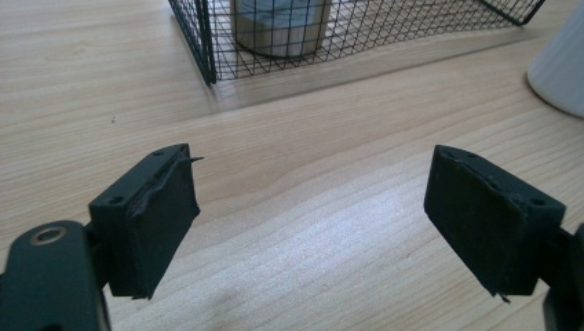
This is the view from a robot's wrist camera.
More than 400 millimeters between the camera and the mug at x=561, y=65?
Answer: no
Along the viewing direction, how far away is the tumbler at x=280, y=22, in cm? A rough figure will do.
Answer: The tumbler at x=280, y=22 sits about 23 centimeters away.
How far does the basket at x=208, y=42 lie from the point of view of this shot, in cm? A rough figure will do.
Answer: It's roughly 19 centimeters from the lens.
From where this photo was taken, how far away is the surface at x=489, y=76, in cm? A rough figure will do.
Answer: Close to 27 centimeters.
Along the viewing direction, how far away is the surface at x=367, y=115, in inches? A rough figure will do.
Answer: I'd say 9 inches.
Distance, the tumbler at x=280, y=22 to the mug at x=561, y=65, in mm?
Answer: Just about 228 millimeters.
